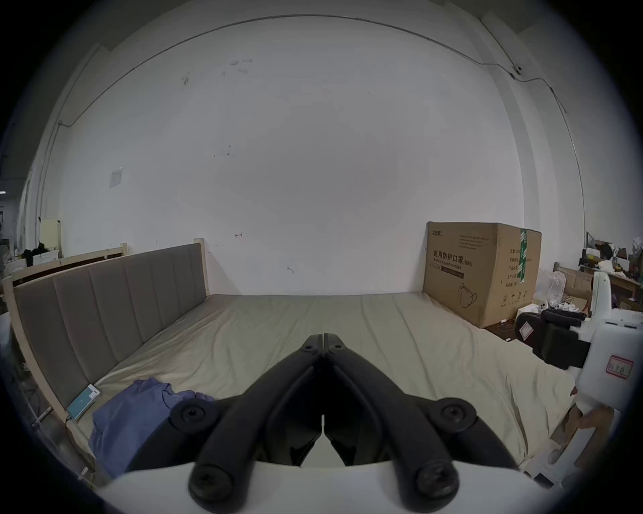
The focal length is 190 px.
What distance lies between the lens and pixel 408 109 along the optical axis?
1.03 meters

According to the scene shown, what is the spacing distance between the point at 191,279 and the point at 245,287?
0.36 metres

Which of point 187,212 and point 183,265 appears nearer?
point 183,265

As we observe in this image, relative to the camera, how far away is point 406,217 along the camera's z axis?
3.819 ft

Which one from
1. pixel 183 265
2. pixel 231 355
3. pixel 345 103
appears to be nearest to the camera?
pixel 231 355

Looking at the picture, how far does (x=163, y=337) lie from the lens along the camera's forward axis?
57.7 centimetres

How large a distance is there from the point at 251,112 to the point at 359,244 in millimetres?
1171

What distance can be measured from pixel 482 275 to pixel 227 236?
1.45 m

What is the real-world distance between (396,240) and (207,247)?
1257 millimetres

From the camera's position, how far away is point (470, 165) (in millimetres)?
1089

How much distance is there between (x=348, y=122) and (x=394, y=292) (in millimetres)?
1196

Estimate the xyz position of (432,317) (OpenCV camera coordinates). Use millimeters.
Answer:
(560, 299, 832)

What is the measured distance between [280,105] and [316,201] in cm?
74.6

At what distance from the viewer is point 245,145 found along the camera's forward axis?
1.04 m

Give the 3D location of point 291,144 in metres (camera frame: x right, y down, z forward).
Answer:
(-0.191, -0.717, 1.057)

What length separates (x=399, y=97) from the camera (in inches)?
39.80

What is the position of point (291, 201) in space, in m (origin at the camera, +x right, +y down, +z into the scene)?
(-0.183, -0.343, 1.115)

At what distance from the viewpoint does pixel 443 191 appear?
44.65 inches

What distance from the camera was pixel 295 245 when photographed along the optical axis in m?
1.16

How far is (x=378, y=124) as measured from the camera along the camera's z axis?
1.05 m

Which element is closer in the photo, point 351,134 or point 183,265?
point 183,265

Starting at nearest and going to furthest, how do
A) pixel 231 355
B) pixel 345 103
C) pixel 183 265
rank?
pixel 231 355 → pixel 183 265 → pixel 345 103
